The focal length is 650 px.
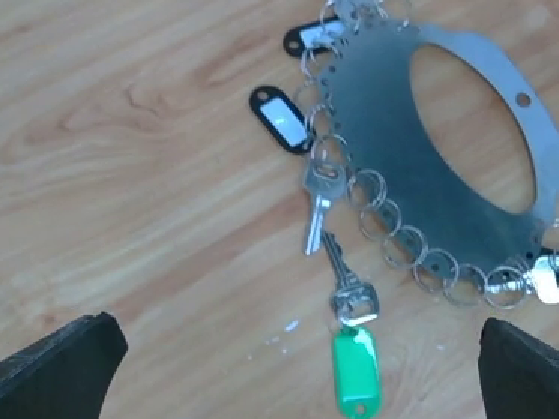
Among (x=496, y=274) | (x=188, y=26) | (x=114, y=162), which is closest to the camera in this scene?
(x=496, y=274)

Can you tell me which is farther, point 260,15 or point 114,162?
point 260,15

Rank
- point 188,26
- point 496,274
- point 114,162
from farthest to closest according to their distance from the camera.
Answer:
point 188,26
point 114,162
point 496,274

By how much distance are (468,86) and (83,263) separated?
23.9 cm

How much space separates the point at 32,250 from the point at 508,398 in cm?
28.3

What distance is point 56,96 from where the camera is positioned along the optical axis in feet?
1.231

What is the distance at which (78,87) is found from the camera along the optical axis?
1.238ft

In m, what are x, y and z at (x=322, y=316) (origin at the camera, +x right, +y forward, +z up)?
(0.023, 0.338, -0.056)

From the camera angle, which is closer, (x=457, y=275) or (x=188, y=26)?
(x=457, y=275)

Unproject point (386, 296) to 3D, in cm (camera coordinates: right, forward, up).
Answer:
(5.7, 34.2, -4.7)

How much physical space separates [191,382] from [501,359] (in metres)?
0.222

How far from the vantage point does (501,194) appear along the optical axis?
1.186 feet

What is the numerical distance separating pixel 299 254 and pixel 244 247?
0.030 metres

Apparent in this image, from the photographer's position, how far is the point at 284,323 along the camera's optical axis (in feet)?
1.102

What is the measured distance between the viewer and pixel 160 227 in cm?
35.2

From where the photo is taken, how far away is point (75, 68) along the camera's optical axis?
38.2 cm

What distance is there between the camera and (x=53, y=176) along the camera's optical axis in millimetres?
360

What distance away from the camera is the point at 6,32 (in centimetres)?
38.8

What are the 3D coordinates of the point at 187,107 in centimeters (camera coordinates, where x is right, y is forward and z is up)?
(-5.2, 37.5, 5.7)

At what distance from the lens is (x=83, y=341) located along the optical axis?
130 mm

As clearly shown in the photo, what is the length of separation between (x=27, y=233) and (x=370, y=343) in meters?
0.190

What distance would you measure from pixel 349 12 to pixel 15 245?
0.230 meters
